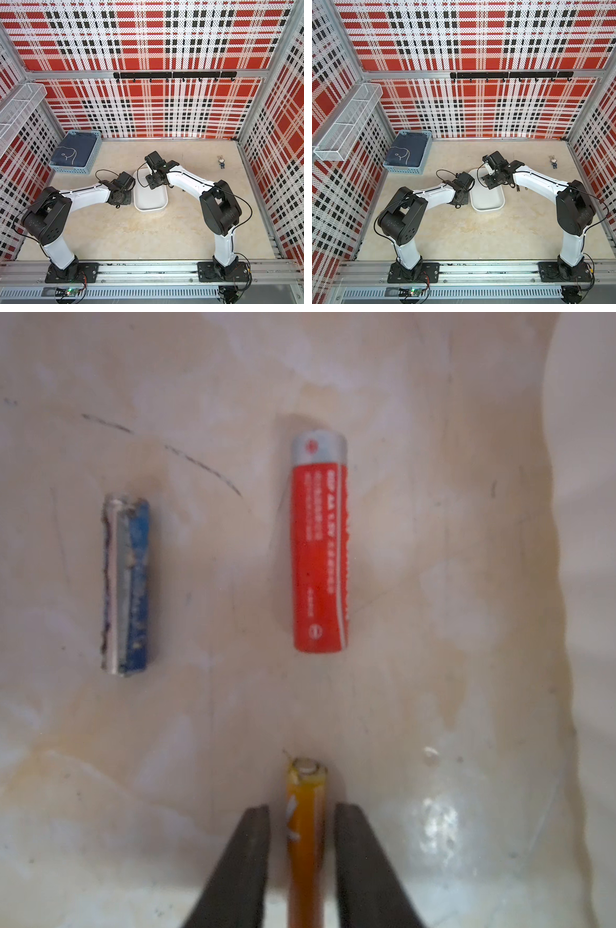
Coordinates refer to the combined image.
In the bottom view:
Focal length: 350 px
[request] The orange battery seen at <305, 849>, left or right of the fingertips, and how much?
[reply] 0.2 centimetres right
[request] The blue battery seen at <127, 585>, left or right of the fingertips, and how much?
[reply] 4.2 centimetres left
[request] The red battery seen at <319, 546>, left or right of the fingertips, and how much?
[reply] 0.5 centimetres right
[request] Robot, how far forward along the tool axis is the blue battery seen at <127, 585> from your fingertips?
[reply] 2.1 centimetres
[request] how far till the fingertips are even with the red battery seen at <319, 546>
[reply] 1.9 centimetres
